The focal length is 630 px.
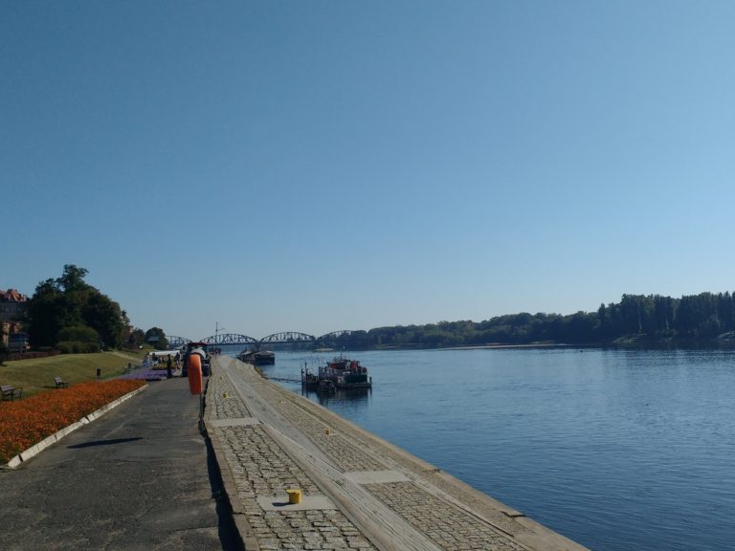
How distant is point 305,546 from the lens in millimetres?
10232

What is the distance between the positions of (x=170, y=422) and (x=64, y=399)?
25.7 feet

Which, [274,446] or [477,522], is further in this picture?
[274,446]

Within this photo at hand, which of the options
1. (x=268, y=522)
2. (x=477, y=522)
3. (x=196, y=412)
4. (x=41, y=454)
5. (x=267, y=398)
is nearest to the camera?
(x=268, y=522)

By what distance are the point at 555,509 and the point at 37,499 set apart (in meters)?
17.7

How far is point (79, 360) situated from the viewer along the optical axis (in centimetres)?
7394

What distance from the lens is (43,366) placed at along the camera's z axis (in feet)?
195

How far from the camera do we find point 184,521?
1187 centimetres

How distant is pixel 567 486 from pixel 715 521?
641 centimetres

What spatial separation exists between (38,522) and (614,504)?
789 inches

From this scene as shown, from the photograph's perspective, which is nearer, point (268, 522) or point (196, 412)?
point (268, 522)

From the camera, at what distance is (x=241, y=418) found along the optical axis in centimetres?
2920

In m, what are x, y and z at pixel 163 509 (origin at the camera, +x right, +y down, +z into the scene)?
(-4.02, 4.62, 12.79)

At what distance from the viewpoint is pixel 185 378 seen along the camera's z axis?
6240cm

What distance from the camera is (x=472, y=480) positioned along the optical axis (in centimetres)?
2859

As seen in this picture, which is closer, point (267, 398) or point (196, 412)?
point (196, 412)

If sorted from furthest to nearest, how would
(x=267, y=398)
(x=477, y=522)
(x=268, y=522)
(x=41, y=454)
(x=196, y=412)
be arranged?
1. (x=267, y=398)
2. (x=196, y=412)
3. (x=41, y=454)
4. (x=477, y=522)
5. (x=268, y=522)

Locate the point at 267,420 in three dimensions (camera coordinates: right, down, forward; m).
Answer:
(-4.81, 7.03, 31.06)

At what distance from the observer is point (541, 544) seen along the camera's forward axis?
42.7ft

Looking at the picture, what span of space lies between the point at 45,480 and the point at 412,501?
8865 mm

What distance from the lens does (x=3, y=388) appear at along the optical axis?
36384 millimetres

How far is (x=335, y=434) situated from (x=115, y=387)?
61.5 feet

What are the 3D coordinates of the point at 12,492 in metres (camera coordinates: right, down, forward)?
(-7.85, 4.82, 14.59)
